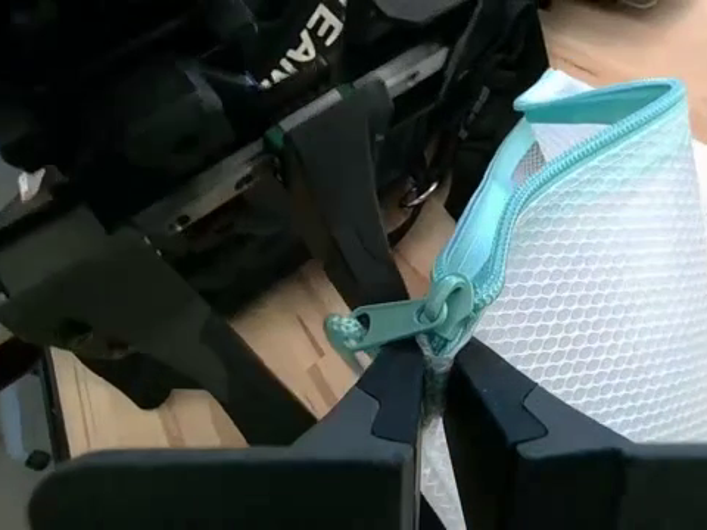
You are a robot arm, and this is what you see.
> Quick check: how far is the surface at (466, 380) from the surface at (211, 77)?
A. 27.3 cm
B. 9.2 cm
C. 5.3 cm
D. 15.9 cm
B
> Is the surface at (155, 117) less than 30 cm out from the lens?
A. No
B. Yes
B
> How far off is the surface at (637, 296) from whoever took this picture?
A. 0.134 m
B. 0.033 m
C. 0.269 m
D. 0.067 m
A
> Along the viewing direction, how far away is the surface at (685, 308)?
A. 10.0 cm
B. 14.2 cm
B
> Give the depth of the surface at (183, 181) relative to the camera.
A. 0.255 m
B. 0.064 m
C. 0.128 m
C
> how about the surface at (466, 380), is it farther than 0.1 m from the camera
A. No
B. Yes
A
